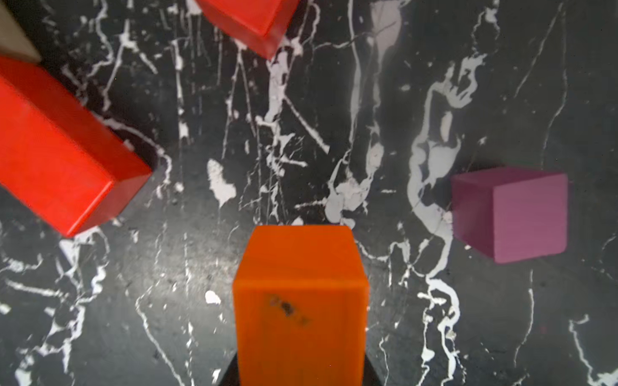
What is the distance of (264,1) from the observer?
9.3cm

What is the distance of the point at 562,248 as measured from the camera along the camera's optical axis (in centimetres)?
11.2

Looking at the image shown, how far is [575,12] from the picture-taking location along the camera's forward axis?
0.127 m

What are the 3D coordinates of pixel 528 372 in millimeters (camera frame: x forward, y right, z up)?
(158, 123, -94)

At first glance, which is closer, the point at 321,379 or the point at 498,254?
the point at 321,379

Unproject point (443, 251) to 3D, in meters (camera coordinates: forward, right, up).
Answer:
(0.143, 0.068, -0.028)

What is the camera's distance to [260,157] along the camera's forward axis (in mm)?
131

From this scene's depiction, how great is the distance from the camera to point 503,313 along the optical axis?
0.494 feet

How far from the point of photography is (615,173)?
5.52 inches

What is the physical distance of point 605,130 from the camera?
0.136 m

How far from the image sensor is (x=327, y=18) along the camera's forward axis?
12.2cm

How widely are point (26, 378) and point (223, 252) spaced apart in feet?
0.402

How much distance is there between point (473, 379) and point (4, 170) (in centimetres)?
23.2

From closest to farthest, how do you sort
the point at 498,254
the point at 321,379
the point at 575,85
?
the point at 321,379
the point at 498,254
the point at 575,85

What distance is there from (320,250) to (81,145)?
0.308ft

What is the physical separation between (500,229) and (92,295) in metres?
0.186

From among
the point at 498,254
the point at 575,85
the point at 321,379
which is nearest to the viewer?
the point at 321,379

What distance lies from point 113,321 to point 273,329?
12.4cm

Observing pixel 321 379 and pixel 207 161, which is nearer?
pixel 321 379

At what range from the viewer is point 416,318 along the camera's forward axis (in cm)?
14.9

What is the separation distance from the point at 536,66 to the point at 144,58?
0.566 feet

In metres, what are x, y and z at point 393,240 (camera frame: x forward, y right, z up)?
(0.141, 0.042, -0.022)

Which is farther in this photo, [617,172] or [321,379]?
[617,172]
